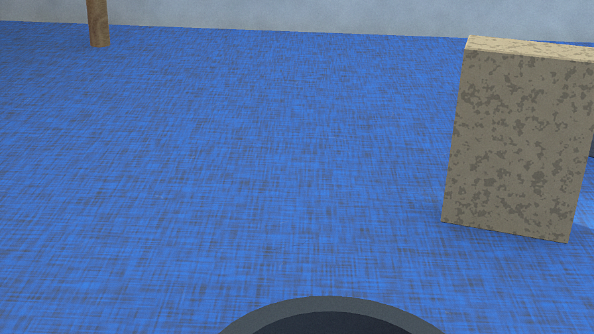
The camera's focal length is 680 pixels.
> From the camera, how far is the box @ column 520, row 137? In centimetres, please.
Around 33.5 cm.
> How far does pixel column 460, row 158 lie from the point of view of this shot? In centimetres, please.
Around 34.9 cm.
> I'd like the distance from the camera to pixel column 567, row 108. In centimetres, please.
Around 32.2 cm.
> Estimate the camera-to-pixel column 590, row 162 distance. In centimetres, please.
Around 44.4 cm.
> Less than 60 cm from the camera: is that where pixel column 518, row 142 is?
Yes.
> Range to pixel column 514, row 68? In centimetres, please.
Around 32.2 cm.
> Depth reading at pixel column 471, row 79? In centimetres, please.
Around 33.1 cm.
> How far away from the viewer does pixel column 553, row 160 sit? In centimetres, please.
Around 33.4 cm.
